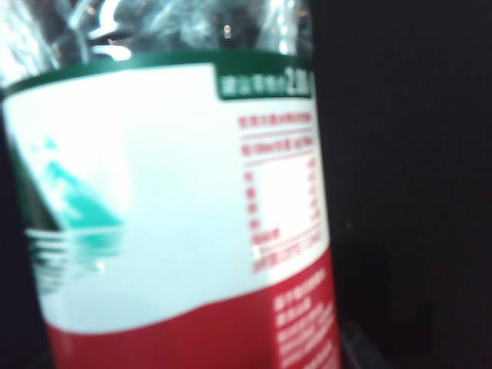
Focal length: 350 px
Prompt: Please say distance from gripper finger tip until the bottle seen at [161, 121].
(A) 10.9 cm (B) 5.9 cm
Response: (B)

